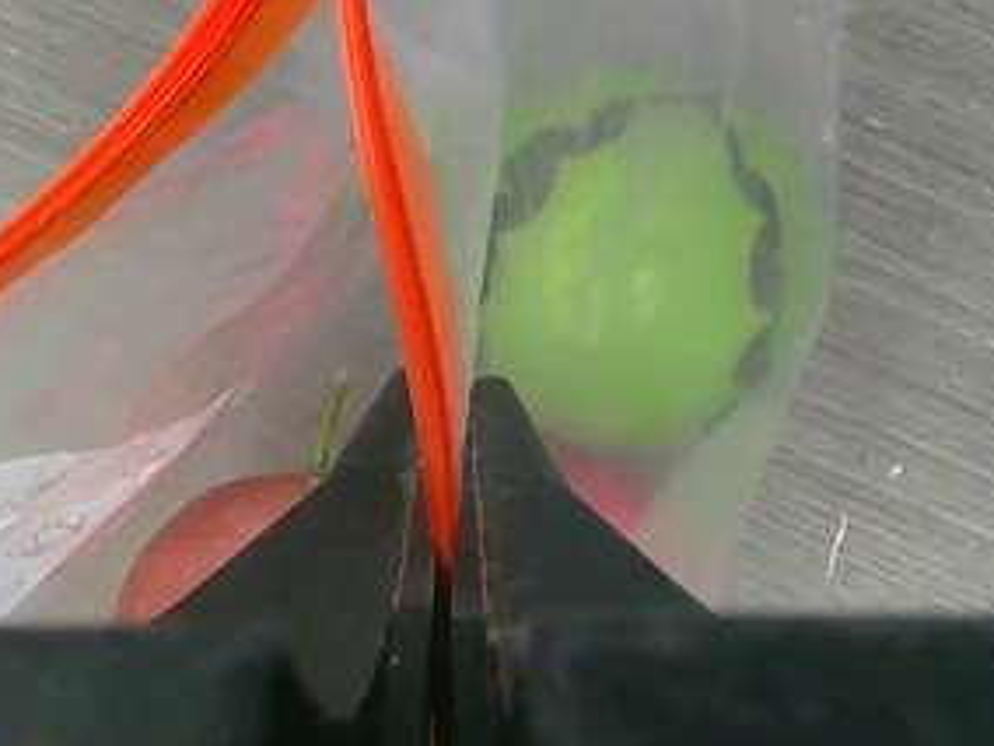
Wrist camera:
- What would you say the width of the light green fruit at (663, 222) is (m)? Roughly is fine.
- 0.09 m
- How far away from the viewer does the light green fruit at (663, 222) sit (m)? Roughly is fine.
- 0.36 m
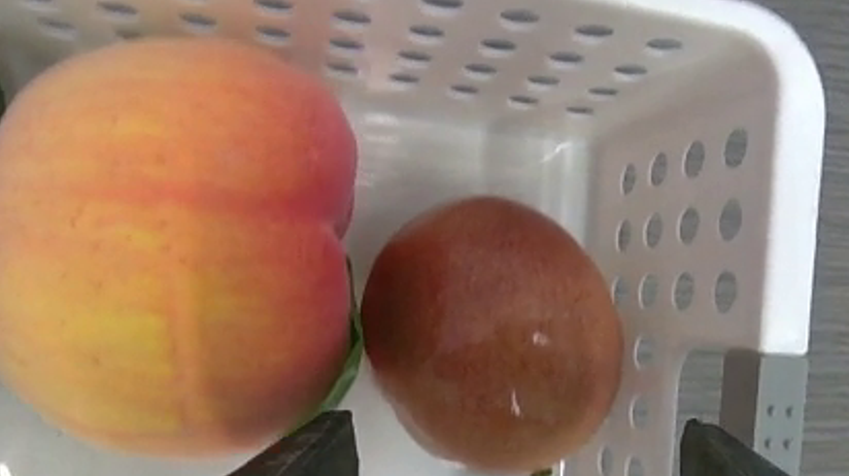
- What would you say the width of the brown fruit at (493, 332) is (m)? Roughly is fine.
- 0.05 m
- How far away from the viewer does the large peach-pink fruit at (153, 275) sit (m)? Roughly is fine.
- 0.12 m
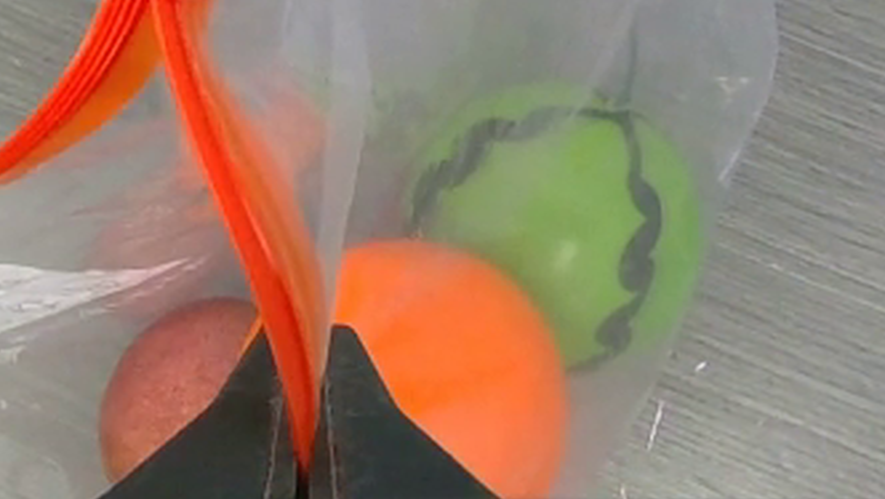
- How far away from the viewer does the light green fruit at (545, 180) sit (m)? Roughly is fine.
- 0.36 m
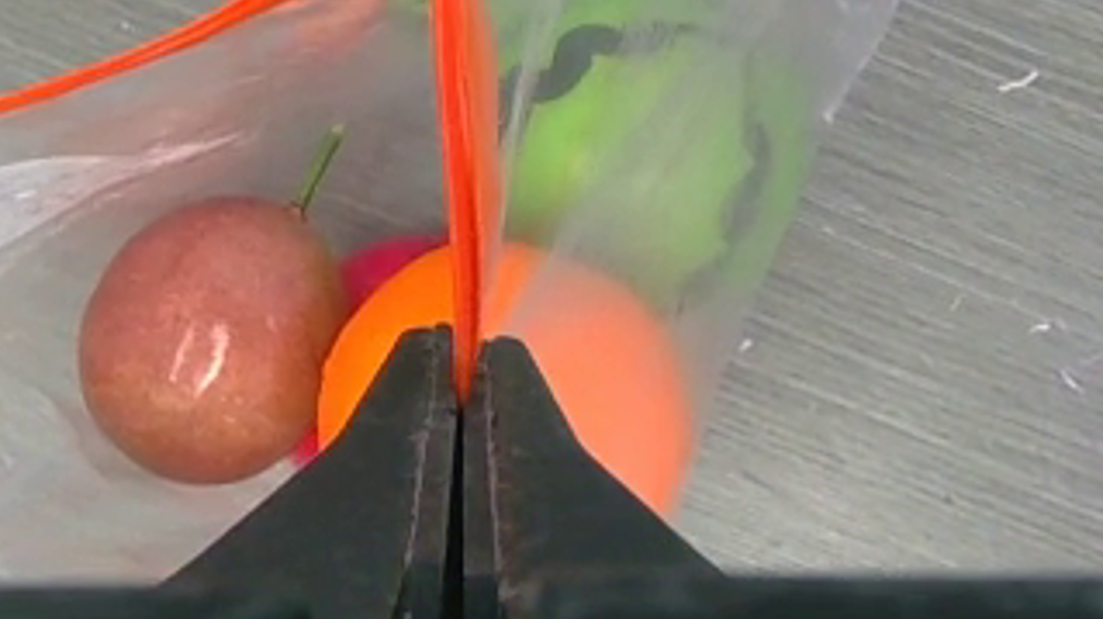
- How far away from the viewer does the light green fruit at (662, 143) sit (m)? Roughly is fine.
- 0.40 m
